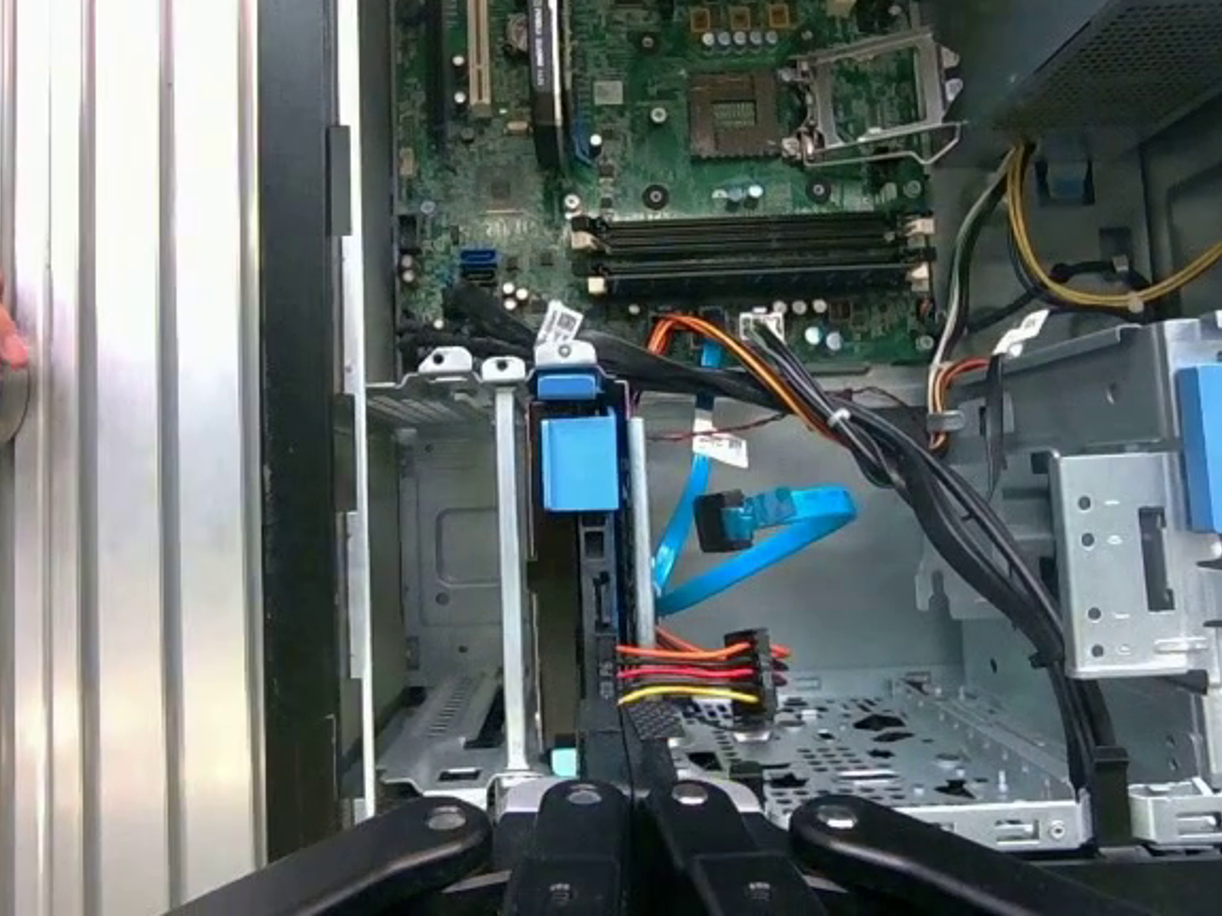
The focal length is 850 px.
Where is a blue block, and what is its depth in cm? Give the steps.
Position in the image: (579, 447)
Edge pixels: (581, 417), (581, 511)
Size in the image = 511 - 417 = 94 px
Real size ≈ 2.6 cm
Depth = focal length * real size / size in the image = 850 * 2.6 / 94 = 23.5 cm
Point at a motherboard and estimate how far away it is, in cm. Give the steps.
Position in the image: (664, 109)
Edge pixels: (396, 132), (934, 132)
Size in the image = 934 - 396 = 538 px
Real size ≈ 24.1 cm
Depth = focal length * real size / size in the image = 850 * 24.1 / 538 = 38.1 cm
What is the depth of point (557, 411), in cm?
24.3
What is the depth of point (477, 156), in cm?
39.1
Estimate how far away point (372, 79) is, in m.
0.36
